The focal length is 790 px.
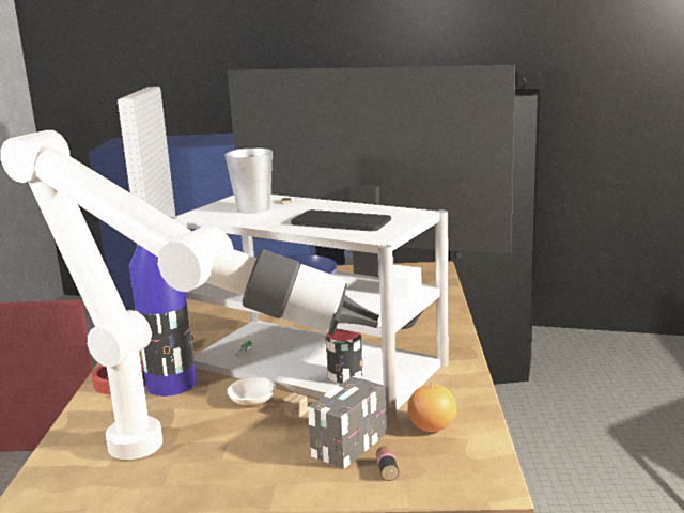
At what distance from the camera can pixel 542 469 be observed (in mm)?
2687

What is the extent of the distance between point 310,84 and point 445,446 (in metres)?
0.781

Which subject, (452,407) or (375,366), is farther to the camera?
(375,366)

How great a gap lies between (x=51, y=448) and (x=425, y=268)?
1012 mm

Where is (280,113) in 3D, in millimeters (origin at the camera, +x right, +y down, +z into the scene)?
(-127, -296, 1631)

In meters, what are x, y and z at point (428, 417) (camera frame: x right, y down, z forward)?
(0.130, 0.244, 1.192)

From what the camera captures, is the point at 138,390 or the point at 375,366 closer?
the point at 138,390

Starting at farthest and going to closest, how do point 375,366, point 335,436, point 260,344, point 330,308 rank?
point 260,344
point 375,366
point 335,436
point 330,308

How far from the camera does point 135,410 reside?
1.183 meters

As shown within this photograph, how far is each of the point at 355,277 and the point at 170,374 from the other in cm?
37.7

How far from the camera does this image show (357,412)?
114.7cm

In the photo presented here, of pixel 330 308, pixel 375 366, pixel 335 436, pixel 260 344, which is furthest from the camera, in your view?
pixel 260 344

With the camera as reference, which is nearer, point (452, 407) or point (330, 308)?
point (330, 308)

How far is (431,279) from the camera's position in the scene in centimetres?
187.5

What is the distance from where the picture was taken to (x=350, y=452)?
45.16 inches

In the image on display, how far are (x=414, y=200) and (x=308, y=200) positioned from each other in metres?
0.240

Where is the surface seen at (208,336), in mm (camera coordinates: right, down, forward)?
(-274, 164, 1619)

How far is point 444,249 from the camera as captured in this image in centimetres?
136.6

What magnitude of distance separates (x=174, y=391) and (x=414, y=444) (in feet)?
1.460

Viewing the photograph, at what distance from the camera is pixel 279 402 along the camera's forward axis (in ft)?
4.392

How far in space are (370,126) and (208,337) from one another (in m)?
0.539

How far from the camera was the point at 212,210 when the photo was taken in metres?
1.441

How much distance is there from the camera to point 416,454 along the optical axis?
116.7 cm
